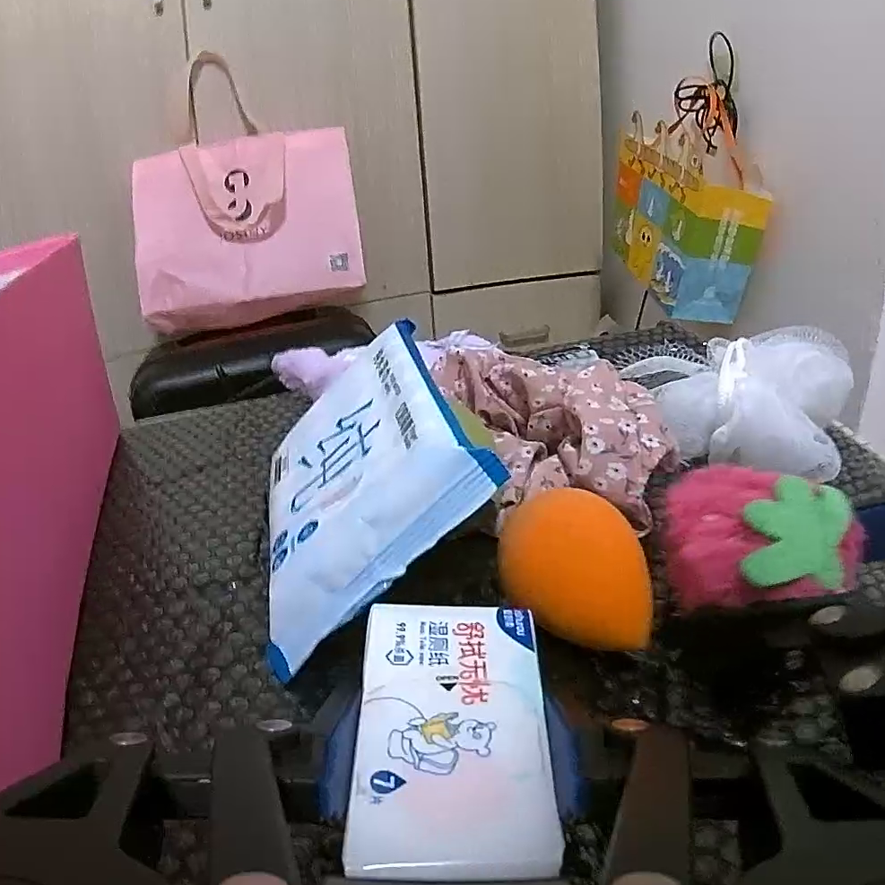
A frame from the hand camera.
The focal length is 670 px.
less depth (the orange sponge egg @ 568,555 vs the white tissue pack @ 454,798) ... white tissue pack
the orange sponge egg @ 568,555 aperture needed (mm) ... 41
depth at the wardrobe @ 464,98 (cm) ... 92
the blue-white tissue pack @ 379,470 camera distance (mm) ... 181
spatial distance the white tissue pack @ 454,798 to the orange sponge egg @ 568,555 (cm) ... 8
